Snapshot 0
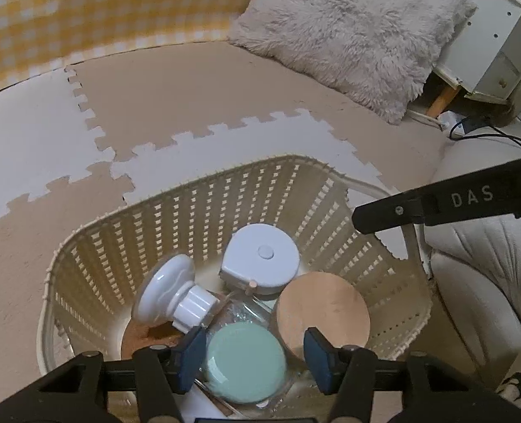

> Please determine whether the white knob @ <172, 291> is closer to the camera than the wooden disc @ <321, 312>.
yes
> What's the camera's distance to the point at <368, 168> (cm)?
39.2
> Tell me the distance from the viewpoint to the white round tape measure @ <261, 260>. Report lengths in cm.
21.2
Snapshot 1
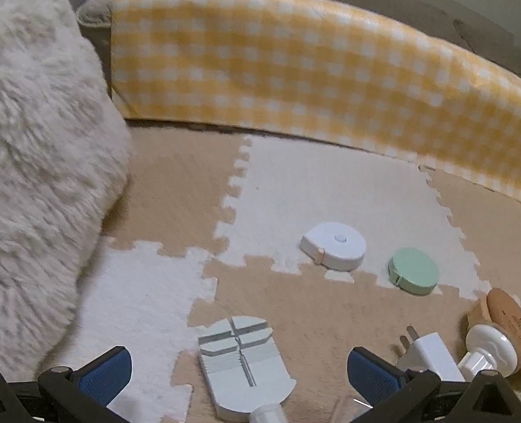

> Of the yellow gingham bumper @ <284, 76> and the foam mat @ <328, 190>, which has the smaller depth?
foam mat
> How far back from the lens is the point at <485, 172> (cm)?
50.1
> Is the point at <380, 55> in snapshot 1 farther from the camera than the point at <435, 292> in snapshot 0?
yes
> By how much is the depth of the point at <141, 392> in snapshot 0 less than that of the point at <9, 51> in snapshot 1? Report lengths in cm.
7.1
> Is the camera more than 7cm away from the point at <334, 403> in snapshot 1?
yes
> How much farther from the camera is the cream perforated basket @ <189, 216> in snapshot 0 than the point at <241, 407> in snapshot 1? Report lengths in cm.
3.4
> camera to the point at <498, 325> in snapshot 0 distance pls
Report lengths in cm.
23.4
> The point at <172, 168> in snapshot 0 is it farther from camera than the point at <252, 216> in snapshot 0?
yes
